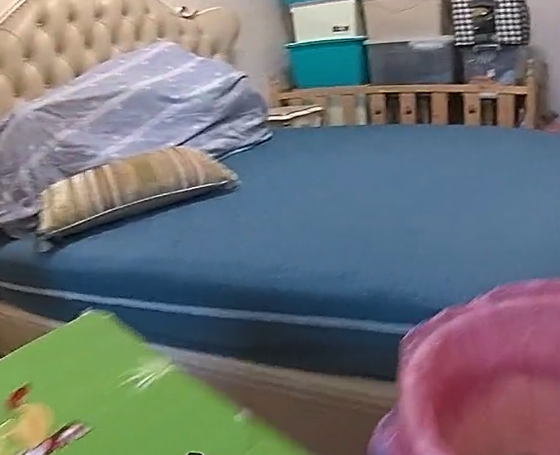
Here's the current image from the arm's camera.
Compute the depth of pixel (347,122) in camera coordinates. Around 3.41 metres.
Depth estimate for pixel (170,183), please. Around 1.34 metres.
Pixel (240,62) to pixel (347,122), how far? Around 0.84 metres.
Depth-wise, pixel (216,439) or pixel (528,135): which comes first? Pixel (216,439).
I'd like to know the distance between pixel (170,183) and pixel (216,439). Around 1.11 metres.
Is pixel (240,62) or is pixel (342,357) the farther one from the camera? Pixel (240,62).
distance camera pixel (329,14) Around 3.23 metres.
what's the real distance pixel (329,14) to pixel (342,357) Around 2.97 metres.
